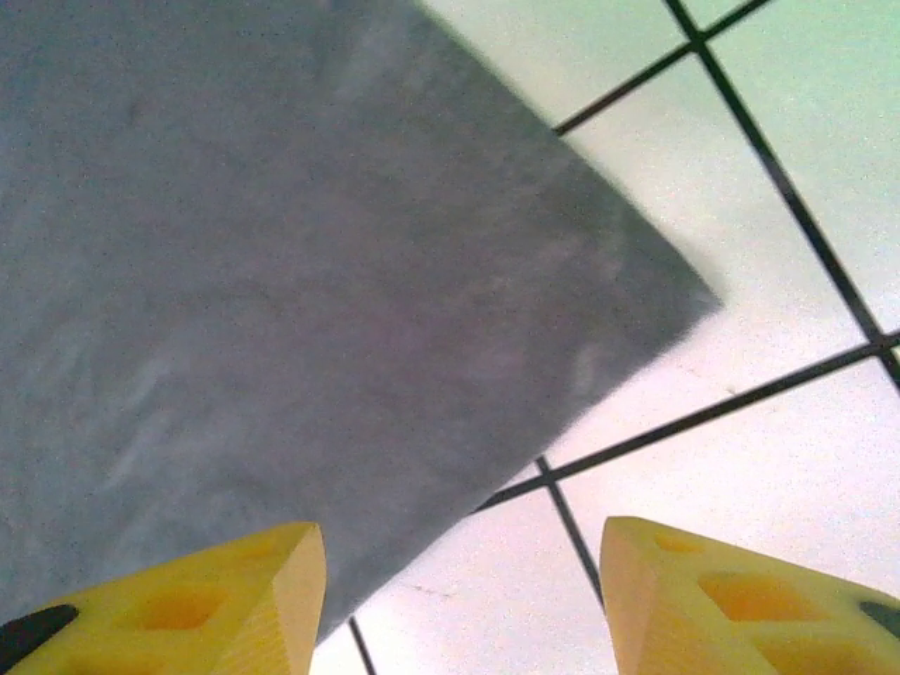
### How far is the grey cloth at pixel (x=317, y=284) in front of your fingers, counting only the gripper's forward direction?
Approximately 14.1 centimetres.

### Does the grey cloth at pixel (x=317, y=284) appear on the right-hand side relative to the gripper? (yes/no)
No.

